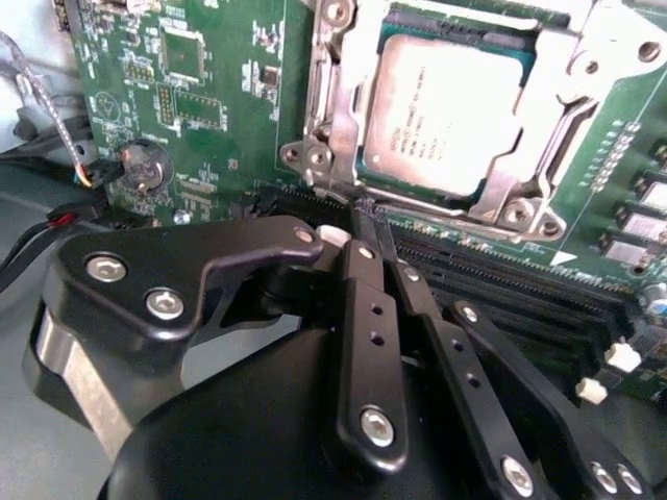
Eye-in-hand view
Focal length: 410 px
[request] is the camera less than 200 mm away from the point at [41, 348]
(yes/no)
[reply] yes
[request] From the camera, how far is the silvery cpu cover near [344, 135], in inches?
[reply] 5.4 in
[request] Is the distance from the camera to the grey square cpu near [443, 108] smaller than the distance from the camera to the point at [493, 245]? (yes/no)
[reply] yes
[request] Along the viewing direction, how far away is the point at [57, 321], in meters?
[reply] 0.070 m
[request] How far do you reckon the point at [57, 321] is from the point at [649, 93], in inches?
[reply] 5.8 in
